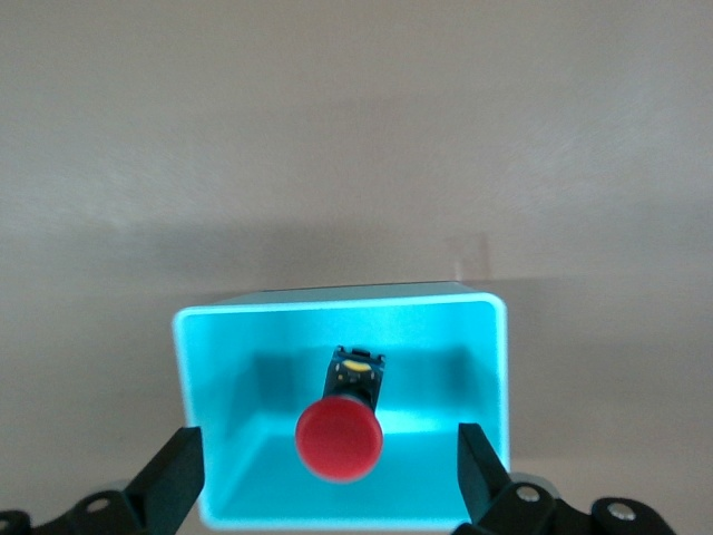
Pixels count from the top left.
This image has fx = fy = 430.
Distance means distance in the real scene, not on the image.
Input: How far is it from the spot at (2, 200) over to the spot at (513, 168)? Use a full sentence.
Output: A string stretched from the spot at (2, 200) to the spot at (513, 168) would measure 30.3 centimeters.
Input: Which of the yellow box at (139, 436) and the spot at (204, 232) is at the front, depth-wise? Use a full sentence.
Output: I'd need a view that shows the yellow box, and this one doesn't.
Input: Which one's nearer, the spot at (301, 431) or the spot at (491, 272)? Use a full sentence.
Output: Of the spot at (491, 272) and the spot at (301, 431), the one nearer the lens is the spot at (301, 431).
